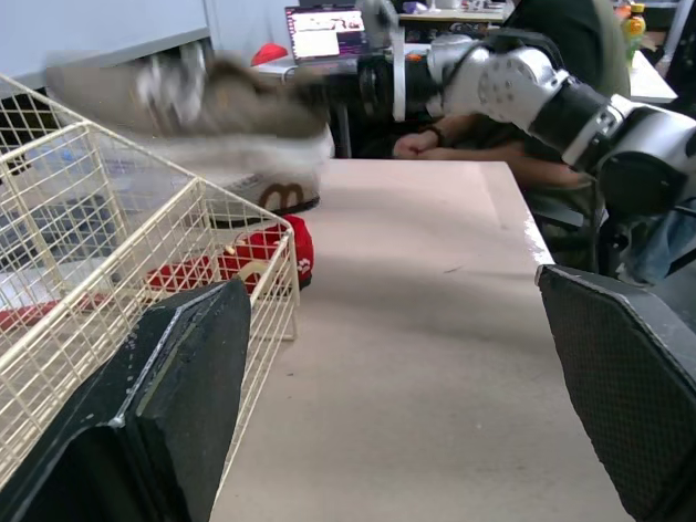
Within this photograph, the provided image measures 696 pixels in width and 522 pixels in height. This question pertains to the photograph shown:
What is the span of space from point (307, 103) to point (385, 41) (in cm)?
9.3

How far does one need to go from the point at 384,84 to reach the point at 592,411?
35.8 cm

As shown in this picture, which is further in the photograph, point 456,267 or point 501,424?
point 456,267

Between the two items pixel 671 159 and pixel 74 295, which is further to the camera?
pixel 671 159

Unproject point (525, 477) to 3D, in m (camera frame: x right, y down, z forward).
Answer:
(0.109, 0.133, 0.265)

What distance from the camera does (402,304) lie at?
408 mm

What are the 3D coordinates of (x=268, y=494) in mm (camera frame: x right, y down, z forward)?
(-48, 142, 262)

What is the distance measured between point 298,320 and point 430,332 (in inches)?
4.68

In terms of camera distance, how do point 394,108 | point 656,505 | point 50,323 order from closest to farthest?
point 656,505
point 50,323
point 394,108

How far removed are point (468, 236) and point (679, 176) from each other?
229 millimetres

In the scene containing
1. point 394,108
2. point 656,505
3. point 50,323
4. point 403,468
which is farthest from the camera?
point 394,108

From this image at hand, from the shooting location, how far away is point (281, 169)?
46.4 centimetres

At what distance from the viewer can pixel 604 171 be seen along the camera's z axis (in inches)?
13.24

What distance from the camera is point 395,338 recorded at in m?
0.372

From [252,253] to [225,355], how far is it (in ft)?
0.996

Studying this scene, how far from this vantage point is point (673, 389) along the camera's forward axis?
0.195ft

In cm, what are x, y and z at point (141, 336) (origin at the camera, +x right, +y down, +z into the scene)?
(-3.2, 1.2, 6.7)

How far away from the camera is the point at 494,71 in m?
0.351

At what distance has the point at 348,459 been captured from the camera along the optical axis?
0.919 feet

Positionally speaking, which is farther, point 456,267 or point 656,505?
point 456,267

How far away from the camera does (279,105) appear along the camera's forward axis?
418 millimetres

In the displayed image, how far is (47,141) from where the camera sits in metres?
0.260

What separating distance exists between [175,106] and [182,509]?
1.318ft
